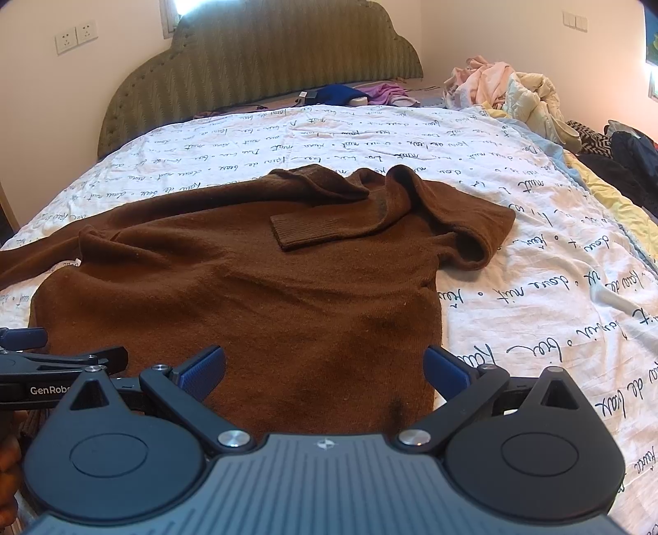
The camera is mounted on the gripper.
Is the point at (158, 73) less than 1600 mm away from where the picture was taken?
yes

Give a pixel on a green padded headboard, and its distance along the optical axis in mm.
(262, 69), 1138 mm

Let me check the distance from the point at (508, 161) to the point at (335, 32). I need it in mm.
Roughly 1390 mm in a straight line.

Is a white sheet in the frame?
yes

